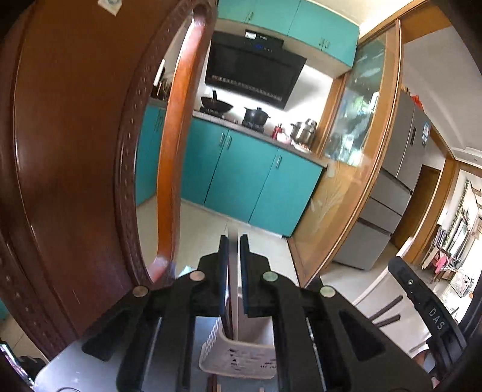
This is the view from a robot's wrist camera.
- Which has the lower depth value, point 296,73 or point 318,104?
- Point 296,73, it seems.
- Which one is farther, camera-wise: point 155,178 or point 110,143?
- Point 155,178 is deeper.
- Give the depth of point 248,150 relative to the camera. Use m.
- About 1.44 metres from the camera.
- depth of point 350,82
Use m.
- I'd estimate 1.25 metres.
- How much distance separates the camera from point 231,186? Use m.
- I'd say 1.55 metres.
